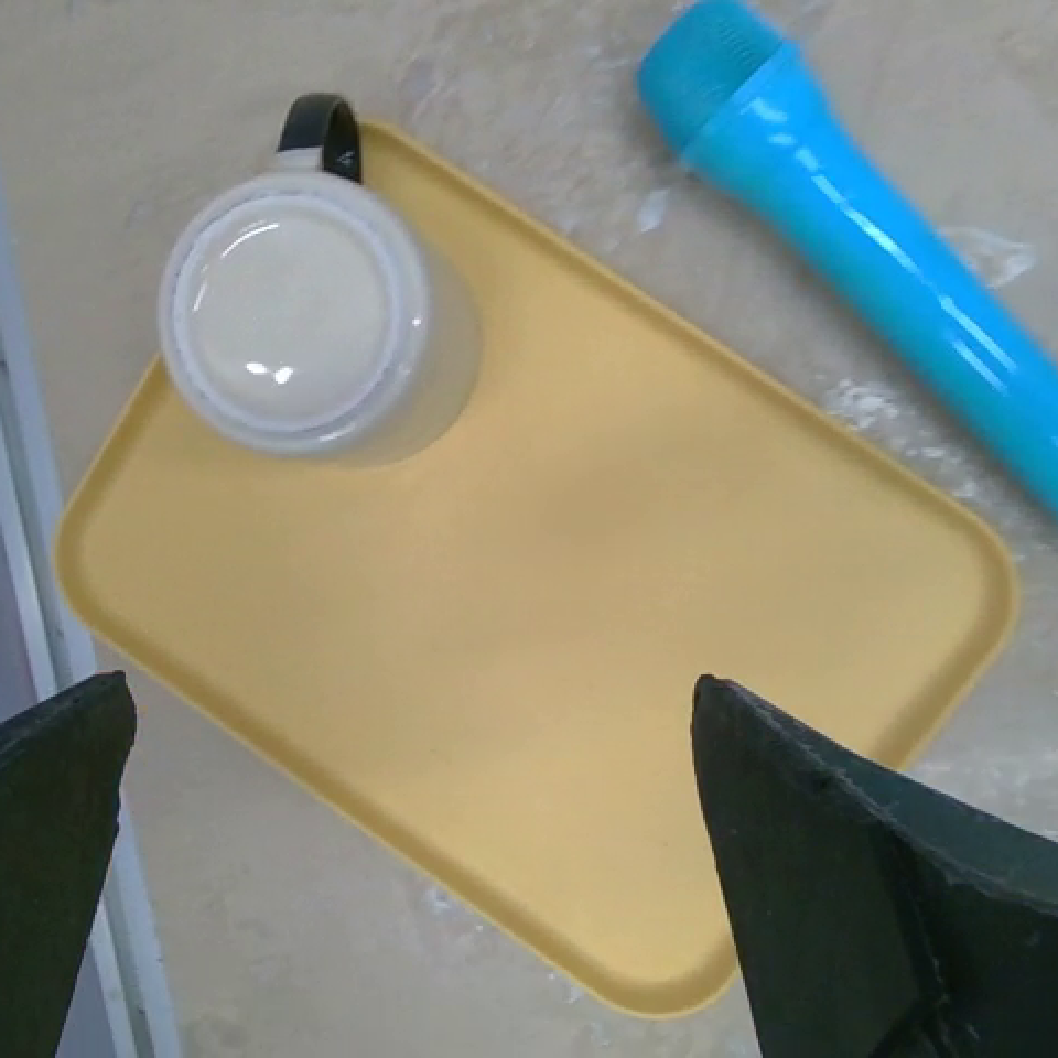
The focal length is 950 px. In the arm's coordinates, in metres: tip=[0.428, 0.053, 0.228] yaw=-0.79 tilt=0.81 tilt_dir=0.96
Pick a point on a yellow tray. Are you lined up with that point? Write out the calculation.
Yellow tray: pixel (444, 622)
Where the gripper would land if lowered vertically: (531, 579)
Offset right in the picture ≈ -0.033 m
Offset up in the picture ≈ -0.016 m
Picture right, in the arm's axes = (cos(yaw), sin(yaw)) = (cos(-0.79), sin(-0.79)) = (0.704, -0.710)
Picture up, in the arm's axes = (-sin(yaw), cos(yaw)) = (0.710, 0.704)
Move = offset right × picture right + offset up × picture up = -0.033 × (0.704, -0.710) + (-0.016) × (0.710, 0.704) = (-0.035, 0.012) m
Goal = tip + move = (0.428, 0.053) + (-0.035, 0.012) = (0.393, 0.065) m
Distance to move = √((-0.035)² + 0.012²) = 0.037 m
Lined up (within 0.02 m)? 0.037 ≥ 0.02, so no
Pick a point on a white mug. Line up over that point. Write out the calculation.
White mug: pixel (320, 325)
Where the gripper would land if lowered vertically: (531, 579)
Offset right in the picture ≈ -0.053 m
Offset up in the picture ≈ 0.079 m
Picture right, in the arm's axes = (cos(yaw), sin(yaw)) = (cos(-0.79), sin(-0.79)) = (0.704, -0.710)
Picture up, in the arm's axes = (-sin(yaw), cos(yaw)) = (0.710, 0.704)
Move = offset right × picture right + offset up × picture up = -0.053 × (0.704, -0.710) + 0.079 × (0.710, 0.704) = (0.019, 0.093) m
Goal = tip + move = (0.428, 0.053) + (0.019, 0.093) = (0.447, 0.146) m
Distance to move = √(0.019² + 0.093²) = 0.095 m
Lined up before moving (within 0.02 m)? 0.095 ≥ 0.02, so no
